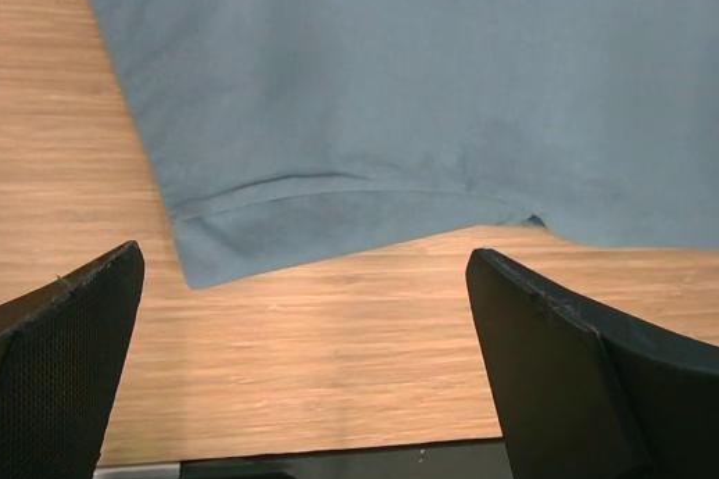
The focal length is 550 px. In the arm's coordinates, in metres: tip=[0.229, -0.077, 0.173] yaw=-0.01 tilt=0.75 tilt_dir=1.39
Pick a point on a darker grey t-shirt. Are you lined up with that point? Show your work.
Darker grey t-shirt: at (374, 49)
Going straight down, the gripper lands at: (268, 180)
Offset right in the image ≈ 0.059 m
Offset up in the image ≈ 0.074 m
Image right, in the arm's axes = (cos(yaw), sin(yaw)) = (cos(-0.01), sin(-0.01)) = (1.000, -0.010)
Image up, in the arm's axes = (-sin(yaw), cos(yaw)) = (0.010, 1.000)
Move = offset right × image right + offset up × image up = 0.059 × (1.000, -0.010) + 0.074 × (0.010, 1.000) = (0.060, 0.073) m
Goal = tip + move = (0.229, -0.077) + (0.060, 0.073) = (0.289, -0.004) m
Distance to move = √(0.060² + 0.073²) = 0.094 m
Lined up (within 0.02 m)? 0.094 ≥ 0.02, so no
